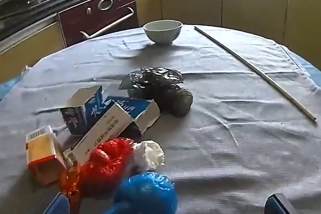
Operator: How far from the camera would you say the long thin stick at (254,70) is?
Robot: 51.9cm
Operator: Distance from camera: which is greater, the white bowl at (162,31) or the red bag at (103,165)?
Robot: the white bowl
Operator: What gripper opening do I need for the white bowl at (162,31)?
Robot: 9.9cm
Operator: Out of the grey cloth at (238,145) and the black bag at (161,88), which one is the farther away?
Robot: the black bag
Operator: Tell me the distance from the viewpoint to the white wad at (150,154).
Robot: 31.4cm
